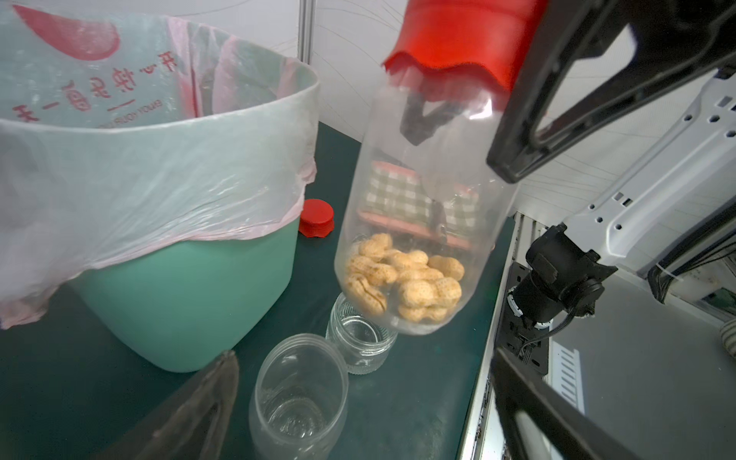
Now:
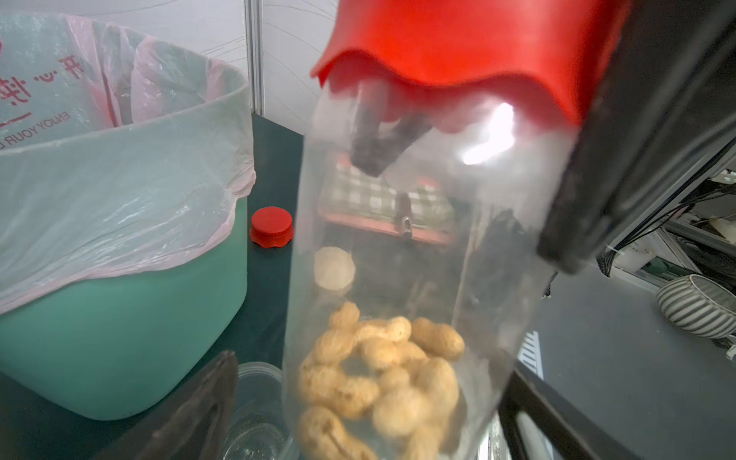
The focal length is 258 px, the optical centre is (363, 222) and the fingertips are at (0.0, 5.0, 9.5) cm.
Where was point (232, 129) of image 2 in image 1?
[305, 121]
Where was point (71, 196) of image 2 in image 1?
[190, 167]
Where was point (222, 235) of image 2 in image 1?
[294, 214]
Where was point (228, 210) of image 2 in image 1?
[298, 193]
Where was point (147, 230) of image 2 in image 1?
[236, 203]
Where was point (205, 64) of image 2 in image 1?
[280, 61]
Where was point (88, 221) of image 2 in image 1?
[198, 190]
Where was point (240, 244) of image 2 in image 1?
[294, 229]
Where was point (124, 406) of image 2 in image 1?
[184, 361]
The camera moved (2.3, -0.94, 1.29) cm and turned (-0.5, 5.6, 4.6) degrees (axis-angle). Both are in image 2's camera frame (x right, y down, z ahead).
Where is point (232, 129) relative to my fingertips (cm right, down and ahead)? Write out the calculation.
In image 1: (305, 121)
Lens distortion: small
Without the rotation = (305, 121) rotated by (0.5, -5.6, -4.6) degrees = (269, 122)
Parallax in x = 269 - 232 = 37 px
Pixels from centre = 269 - 363 = -94 px
Depth = (focal length × move right - pixels from centre × move ahead) / parallax = (258 × 2.3 - (-94) × 1.29) / 37 = (593.4 - (-121.26)) / 37 = 714.66 / 37 = 19.3 cm
Right of the camera ≈ -9.8 cm
Down from the camera ≈ -6.5 cm
Offset = (right, down, depth) - fingertips = (-9.8, -6.5, 19.3) - (0.0, 5.0, 9.5) = (-9.8, -11.5, 9.8) cm
Would closing now pinch that exact spot? no
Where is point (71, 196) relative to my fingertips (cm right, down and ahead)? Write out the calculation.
In image 1: (190, 167)
Lens distortion: small
Without the rotation = (190, 167) rotated by (0.5, -5.6, -4.6) degrees = (146, 177)
Parallax in x = 146 - 71 = 75 px
Pixels from centre = 146 - 363 = -217 px
Depth = (focal length × move right - pixels from centre × move ahead) / parallax = (258 × 2.3 - (-217) × 1.29) / 75 = (593.4 - (-279.93)) / 75 = 873.33 / 75 = 11.6 cm
Right of the camera = (x - centre x) × depth / focal length = (71 - 363) × 11.6 / 258 = -13.1 cm
Down from the camera = (y - centre y) × depth / focal length = (196 - 222) × 11.6 / 258 = -1.2 cm
Offset = (right, down, depth) - fingertips = (-13.1, -1.2, 11.6) - (0.0, 5.0, 9.5) = (-13.1, -6.2, 2.1) cm
Would closing now pinch that exact spot? no
